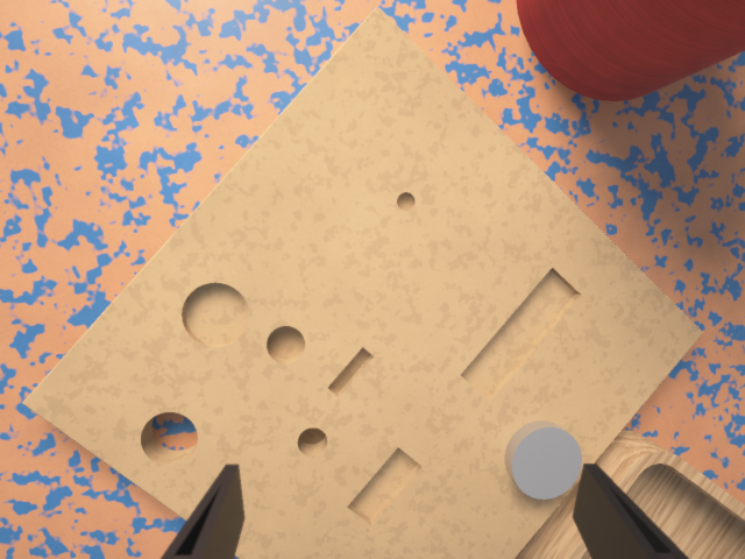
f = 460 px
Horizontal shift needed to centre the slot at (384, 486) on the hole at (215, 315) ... 3 inches
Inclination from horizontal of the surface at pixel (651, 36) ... 90 deg
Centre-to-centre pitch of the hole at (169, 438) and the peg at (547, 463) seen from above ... 5 inches
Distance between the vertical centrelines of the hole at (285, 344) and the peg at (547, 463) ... 4 inches
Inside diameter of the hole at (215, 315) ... 1 inch
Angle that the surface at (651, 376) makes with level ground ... 0 deg
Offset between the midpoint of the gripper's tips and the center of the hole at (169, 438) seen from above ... 3 inches
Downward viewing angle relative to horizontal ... 81 deg
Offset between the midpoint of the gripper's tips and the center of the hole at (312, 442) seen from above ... 1 inch
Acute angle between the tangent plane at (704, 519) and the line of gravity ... 90 deg
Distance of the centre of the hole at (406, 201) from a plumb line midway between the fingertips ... 3 inches
